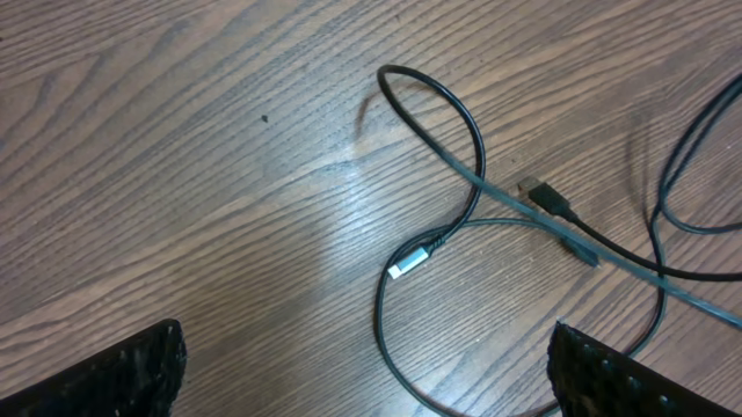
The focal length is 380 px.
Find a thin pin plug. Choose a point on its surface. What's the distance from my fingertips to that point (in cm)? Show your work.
Where the fingertips would meet: at (368, 342), depth ≈ 9.5 cm
Thin pin plug: at (419, 255), depth ≈ 25.5 cm
Forward = object depth - fingertip depth = 25.5 - 9.5 = 16.0 cm
Right of the fingertips ≈ 3.3 cm
Down from the fingertips ≈ -0.2 cm
Distance = sqrt(forward^2 + right^2 + down^2) = sqrt(16.0^2 + 3.3^2 + (-0.2)^2) = 16.3 cm
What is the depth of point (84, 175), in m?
0.226
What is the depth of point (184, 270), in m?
0.233
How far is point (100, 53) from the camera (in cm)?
23.0
